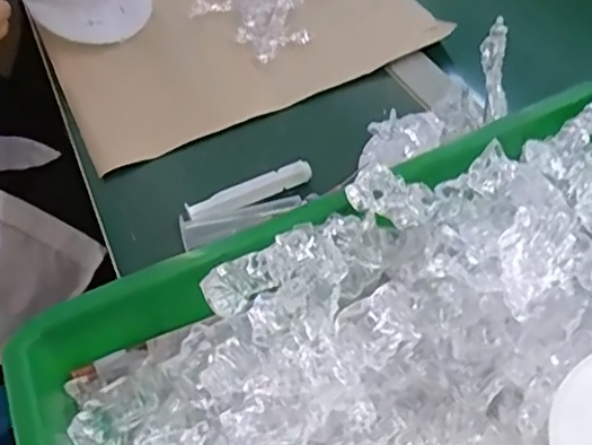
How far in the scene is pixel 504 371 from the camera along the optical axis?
1.112ft

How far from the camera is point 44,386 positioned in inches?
14.24

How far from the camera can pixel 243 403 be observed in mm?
324

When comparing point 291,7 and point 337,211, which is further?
point 291,7

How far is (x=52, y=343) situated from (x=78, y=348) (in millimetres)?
15

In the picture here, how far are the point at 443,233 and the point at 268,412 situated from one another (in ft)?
0.440

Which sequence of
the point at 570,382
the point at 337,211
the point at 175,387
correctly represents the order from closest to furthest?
the point at 570,382 < the point at 175,387 < the point at 337,211

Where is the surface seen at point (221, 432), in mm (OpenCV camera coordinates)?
(-36, 100, 311)

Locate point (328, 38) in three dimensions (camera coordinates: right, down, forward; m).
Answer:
(0.033, -0.182, 0.646)

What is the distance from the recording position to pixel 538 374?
33.6 centimetres

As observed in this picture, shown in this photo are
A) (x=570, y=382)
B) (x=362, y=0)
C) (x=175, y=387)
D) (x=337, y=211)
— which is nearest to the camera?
(x=570, y=382)

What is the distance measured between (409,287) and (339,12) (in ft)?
1.260

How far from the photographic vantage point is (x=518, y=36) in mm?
948

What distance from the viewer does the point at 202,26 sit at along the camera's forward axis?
0.717 metres

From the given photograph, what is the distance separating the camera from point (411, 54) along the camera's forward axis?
24.23 inches

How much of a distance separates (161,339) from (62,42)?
42.7 centimetres

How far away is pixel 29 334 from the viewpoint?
1.140 feet

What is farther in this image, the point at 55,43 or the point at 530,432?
the point at 55,43

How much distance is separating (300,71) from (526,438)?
39.6 centimetres

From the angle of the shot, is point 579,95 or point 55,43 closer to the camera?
point 579,95

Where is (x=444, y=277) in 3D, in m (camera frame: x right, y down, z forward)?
(0.081, 0.030, 0.353)

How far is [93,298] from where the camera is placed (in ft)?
1.185

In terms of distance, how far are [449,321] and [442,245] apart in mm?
42
